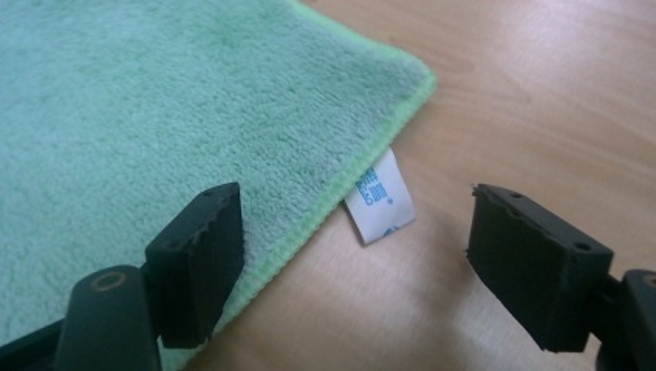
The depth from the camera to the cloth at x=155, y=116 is 106 millimetres.
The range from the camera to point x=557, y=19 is 152 millimetres.
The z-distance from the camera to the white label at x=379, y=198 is 95 millimetres.
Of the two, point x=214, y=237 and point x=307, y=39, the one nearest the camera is point x=214, y=237.
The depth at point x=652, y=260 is 110 millimetres.
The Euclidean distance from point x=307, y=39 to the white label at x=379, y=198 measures 66 millimetres.
